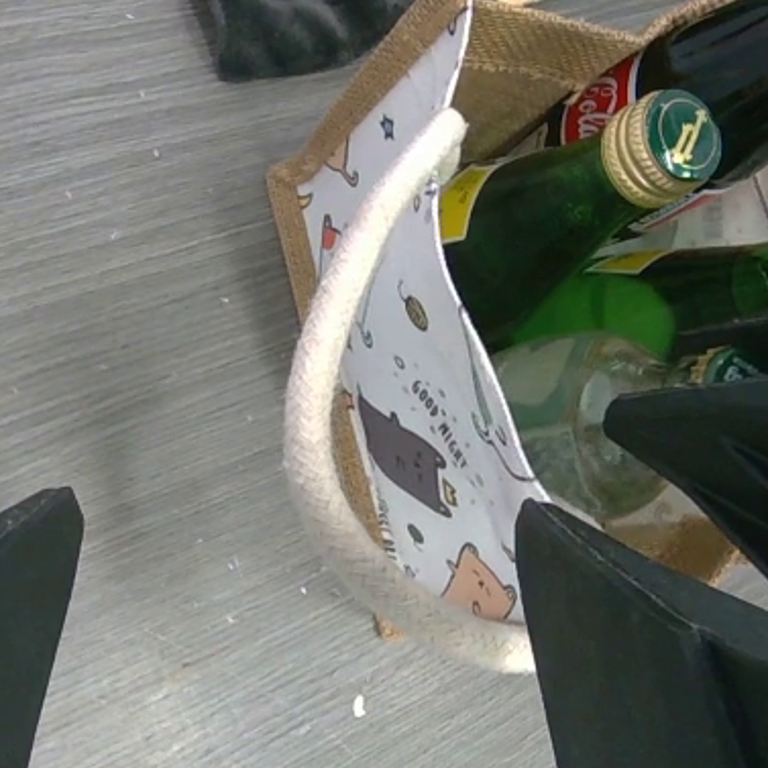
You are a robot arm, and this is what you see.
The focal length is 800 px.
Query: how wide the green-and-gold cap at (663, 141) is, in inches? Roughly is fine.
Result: I'd put it at 1 inch.
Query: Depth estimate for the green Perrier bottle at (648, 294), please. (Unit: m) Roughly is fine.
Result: Approximately 0.28 meters.
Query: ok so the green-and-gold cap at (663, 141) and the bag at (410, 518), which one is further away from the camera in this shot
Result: The bag is farther.
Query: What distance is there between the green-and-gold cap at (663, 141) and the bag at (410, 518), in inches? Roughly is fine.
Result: Looks like 6 inches.
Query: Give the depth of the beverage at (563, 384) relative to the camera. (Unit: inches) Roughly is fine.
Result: That's 9 inches.
